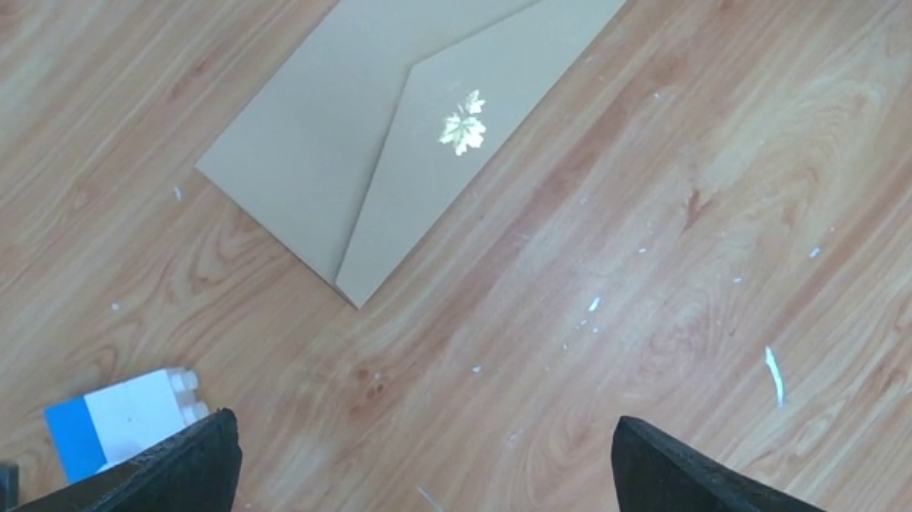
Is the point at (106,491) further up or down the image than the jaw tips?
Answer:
Down.
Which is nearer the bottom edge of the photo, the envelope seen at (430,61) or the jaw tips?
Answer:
The jaw tips.
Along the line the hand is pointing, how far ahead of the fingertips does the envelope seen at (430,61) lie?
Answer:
0.245 meters.
